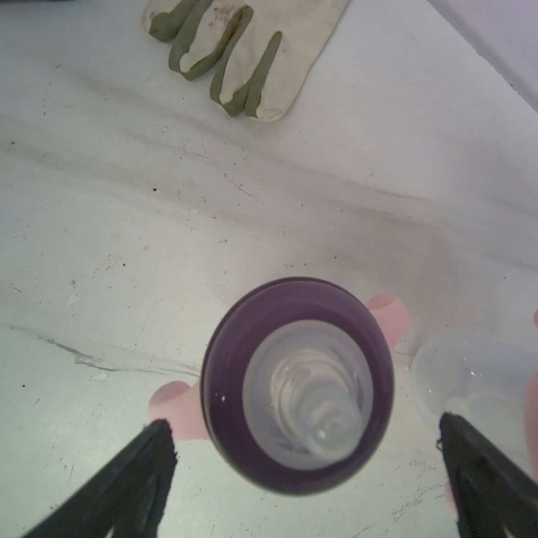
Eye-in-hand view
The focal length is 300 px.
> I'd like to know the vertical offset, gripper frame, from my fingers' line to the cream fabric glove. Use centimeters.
13.5 up
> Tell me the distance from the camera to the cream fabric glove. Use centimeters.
26.8
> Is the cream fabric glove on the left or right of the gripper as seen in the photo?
left
